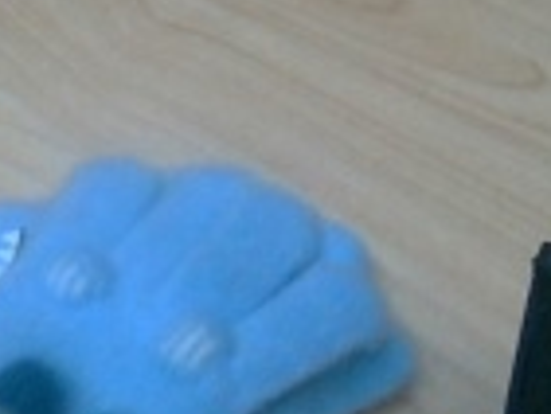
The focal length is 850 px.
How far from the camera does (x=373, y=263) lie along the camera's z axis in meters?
0.199

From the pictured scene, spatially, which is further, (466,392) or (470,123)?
(470,123)

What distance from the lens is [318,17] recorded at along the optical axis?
0.804ft

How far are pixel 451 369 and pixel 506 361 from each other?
0.44 inches

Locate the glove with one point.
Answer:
(123, 384)

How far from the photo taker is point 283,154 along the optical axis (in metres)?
0.216

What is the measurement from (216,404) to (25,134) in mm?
100

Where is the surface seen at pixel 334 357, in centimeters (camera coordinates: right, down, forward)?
(1.0, 2.8, 16.3)

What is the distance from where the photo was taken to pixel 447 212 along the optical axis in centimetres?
20.9

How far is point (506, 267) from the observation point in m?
0.200

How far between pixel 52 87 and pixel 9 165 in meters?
0.028

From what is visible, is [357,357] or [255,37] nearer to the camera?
[357,357]

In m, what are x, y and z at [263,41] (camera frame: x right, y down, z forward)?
(-0.004, -0.045, 0.239)

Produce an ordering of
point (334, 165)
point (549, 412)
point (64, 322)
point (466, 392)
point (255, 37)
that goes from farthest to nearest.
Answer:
1. point (255, 37)
2. point (334, 165)
3. point (466, 392)
4. point (64, 322)
5. point (549, 412)

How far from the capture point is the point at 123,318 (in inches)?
6.34

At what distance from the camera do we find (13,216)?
0.186 meters

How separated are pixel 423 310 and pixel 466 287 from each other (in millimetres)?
11

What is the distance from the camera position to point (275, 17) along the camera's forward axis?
9.63 inches
